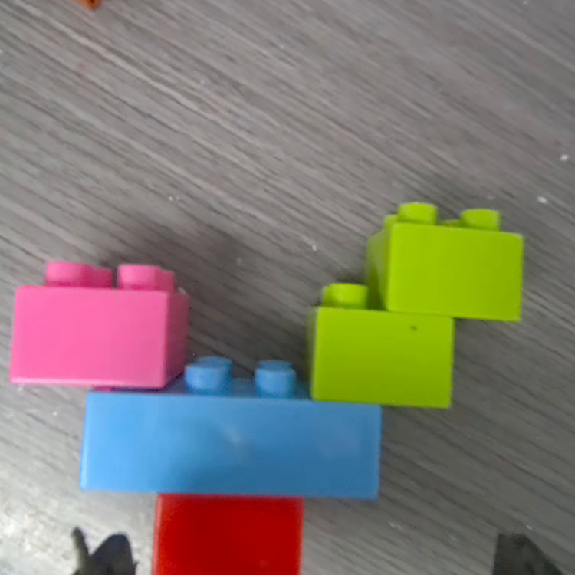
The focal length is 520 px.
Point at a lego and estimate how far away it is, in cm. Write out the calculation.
Position in the image: (219, 435)
Opposite edges: (84, 422), (379, 431)
Span in pixels = √((379 - 84)² + (431 - 422)²) = 295 px
Actual span ≈ 6.2 cm
Distance from the camera = focal length × actual span / span in pixels = 520 × 6.2 / 295 = 10.9 cm
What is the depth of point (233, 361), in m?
0.140
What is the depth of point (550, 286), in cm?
14.9
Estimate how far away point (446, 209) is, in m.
0.148
